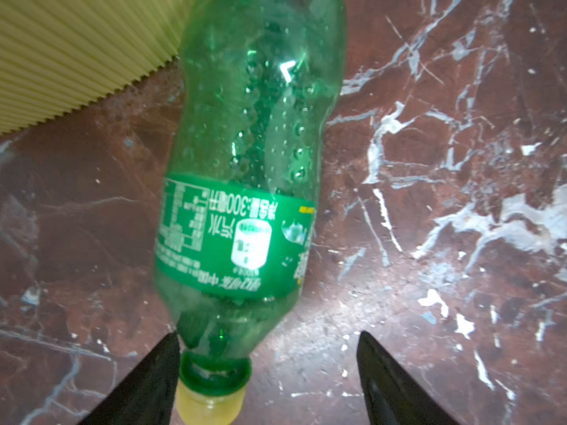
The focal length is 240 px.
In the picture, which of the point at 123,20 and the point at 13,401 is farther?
the point at 13,401

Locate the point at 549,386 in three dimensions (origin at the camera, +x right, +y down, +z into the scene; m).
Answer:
(0.149, 0.092, 0.145)

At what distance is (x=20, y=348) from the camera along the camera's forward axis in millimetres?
135

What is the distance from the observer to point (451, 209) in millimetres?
135

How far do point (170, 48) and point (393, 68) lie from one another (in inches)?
4.44

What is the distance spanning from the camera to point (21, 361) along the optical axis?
13.5 centimetres

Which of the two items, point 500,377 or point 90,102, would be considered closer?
point 90,102

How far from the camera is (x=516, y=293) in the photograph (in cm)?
14.0

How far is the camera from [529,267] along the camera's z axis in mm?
139

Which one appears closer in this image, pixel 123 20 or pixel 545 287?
pixel 123 20

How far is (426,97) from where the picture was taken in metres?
0.13

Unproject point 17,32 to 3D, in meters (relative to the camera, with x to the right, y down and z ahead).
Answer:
(-0.080, -0.050, 0.066)

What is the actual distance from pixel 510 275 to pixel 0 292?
0.961ft

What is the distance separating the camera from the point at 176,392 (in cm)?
8.9

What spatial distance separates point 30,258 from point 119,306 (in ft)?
0.19

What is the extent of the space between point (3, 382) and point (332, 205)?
0.23m

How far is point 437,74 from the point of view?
0.422 feet

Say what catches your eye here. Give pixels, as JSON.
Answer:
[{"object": "green bottle", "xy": [245, 165]}]
